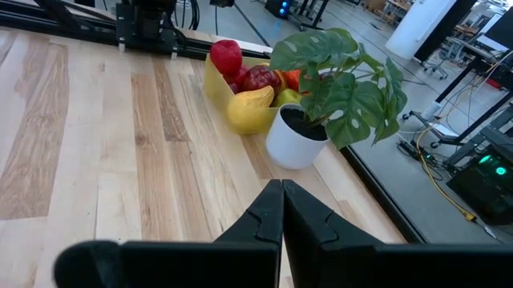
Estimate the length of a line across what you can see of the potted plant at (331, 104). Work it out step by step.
Physical size ≈ 16.3 cm
Endpoints: (307, 31), (346, 146)
Apparent size = sqrt((346 - 307)^2 + (146 - 31)^2) = 121 px
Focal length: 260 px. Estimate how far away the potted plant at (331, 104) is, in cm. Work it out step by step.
Depth = focal length * physical size / apparent size = 260 * 16.3 / 121 = 35.0 cm
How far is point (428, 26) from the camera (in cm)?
506.9
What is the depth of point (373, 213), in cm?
45.7
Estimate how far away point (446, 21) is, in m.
4.967
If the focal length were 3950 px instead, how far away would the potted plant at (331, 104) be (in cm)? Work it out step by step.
Depth = focal length * physical size / apparent size = 3950 * 16.3 / 121 = 532.1 cm
